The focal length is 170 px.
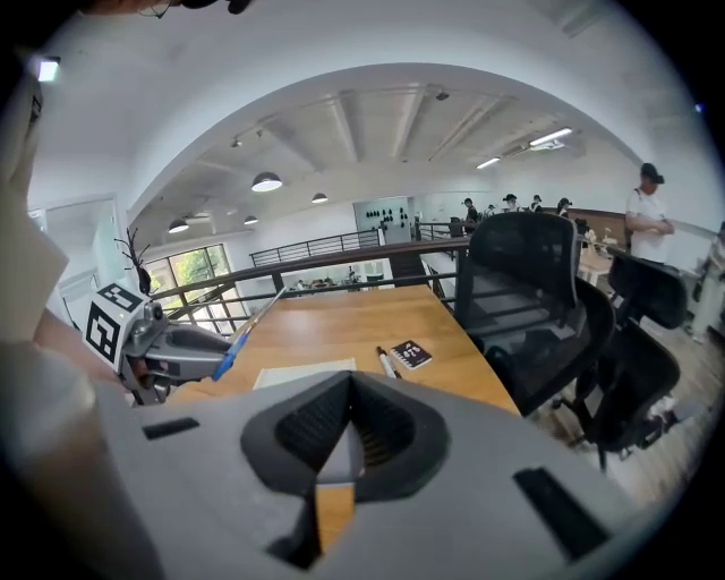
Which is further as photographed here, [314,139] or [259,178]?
[314,139]

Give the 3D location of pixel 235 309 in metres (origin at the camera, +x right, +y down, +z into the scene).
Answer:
(-4.990, 0.887, 6.274)

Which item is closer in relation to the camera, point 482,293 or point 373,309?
point 482,293

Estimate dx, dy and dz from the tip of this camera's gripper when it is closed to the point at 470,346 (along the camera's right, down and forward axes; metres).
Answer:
(0.363, 0.124, 0.348)

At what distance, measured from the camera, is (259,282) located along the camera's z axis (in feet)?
22.52

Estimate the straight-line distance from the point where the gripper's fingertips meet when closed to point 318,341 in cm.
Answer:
54.0

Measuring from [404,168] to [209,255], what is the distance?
8.08 m

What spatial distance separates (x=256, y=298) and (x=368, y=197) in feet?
18.96

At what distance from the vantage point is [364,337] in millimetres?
598

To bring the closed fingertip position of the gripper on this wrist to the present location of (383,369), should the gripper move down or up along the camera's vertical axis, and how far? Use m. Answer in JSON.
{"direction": "down", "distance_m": 0.172}

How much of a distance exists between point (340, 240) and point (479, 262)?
20.902 feet

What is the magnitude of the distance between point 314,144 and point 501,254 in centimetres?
508.7

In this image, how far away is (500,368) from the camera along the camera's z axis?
0.41m

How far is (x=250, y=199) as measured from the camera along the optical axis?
5671mm

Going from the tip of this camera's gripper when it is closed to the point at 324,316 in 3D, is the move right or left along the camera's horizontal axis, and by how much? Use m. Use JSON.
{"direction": "left", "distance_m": 0.135}

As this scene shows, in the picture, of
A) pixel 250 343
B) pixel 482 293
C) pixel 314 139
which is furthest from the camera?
pixel 314 139

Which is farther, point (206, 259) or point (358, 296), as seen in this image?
point (206, 259)

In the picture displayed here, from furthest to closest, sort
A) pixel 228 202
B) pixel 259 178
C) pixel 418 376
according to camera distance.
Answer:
pixel 228 202, pixel 259 178, pixel 418 376

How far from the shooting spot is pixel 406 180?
544.3cm

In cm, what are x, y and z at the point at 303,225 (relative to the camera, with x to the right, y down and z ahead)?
(-202.7, -244.5, 632.3)

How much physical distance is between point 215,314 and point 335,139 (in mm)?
7102

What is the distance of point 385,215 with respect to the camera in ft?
21.36

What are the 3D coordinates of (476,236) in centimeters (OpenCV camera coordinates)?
(37.3, -16.1, 45.1)

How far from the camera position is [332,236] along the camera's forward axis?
6.45 m

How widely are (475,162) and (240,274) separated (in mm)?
7679

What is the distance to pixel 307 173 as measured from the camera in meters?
5.18

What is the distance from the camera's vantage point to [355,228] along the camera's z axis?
249.24 inches
